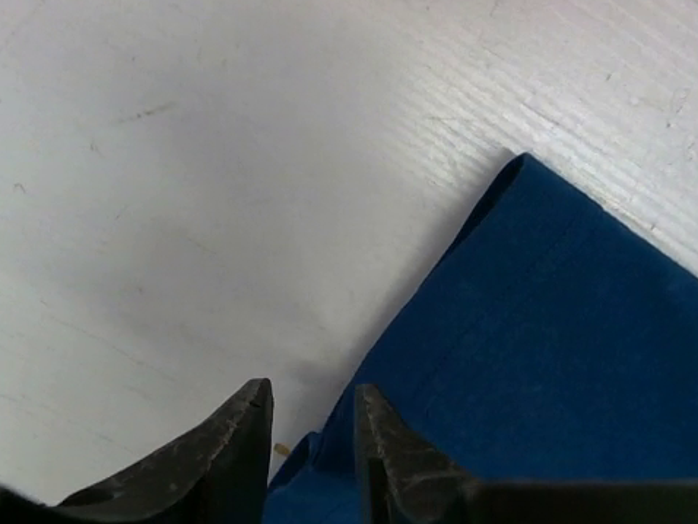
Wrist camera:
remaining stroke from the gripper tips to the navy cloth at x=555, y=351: 2 cm
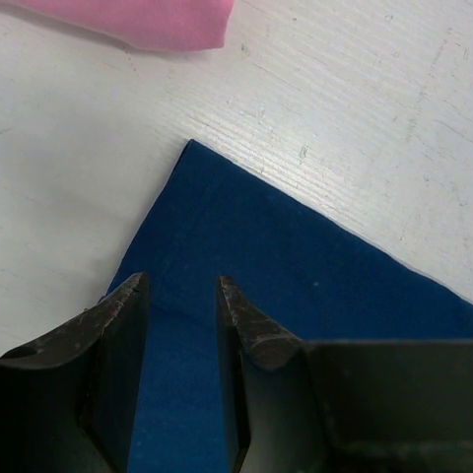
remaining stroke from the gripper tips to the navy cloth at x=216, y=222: 6 cm
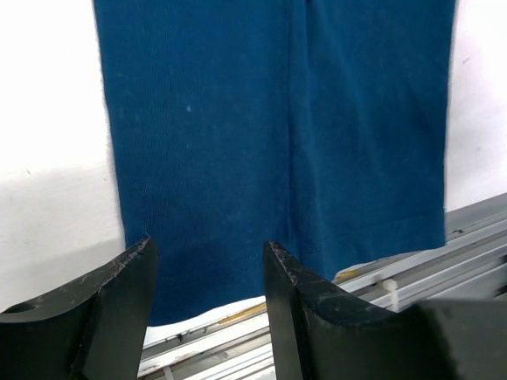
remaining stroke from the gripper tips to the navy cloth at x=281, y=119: 7 cm
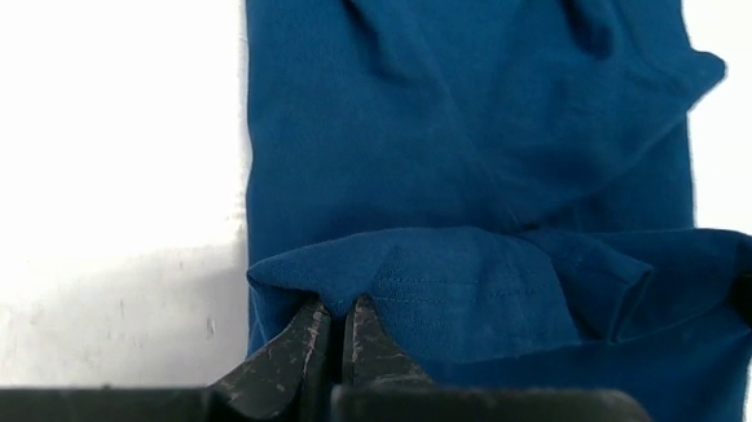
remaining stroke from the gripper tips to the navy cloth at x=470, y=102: 10 cm
